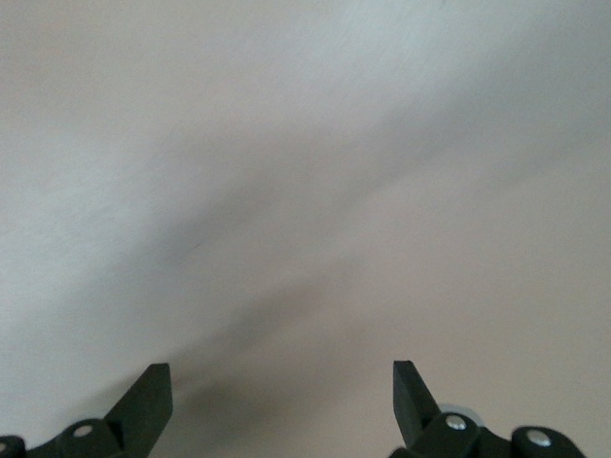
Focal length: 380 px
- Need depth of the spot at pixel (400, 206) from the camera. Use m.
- Close to 0.291 m.
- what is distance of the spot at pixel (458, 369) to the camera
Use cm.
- I'd estimate 34.1 cm.
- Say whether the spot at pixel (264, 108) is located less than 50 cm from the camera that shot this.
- yes
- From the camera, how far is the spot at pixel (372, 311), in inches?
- About 12.6 in from the camera.
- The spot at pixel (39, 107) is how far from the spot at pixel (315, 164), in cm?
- It's about 19.9 cm.
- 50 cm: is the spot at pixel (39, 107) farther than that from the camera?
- no
